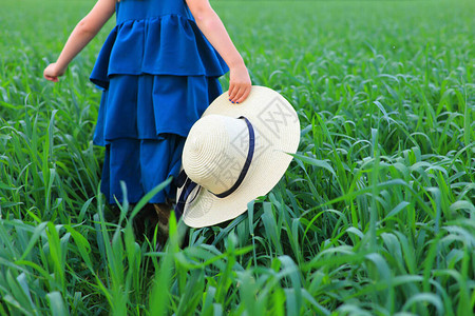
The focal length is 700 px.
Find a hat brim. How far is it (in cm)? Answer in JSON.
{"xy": [263, 162], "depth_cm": 159.1}
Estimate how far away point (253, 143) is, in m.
1.58
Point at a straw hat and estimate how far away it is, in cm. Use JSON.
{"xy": [235, 156], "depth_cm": 156.1}
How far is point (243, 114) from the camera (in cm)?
166.4
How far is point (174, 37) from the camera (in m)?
1.67
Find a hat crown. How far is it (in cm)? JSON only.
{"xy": [215, 152], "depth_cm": 153.7}
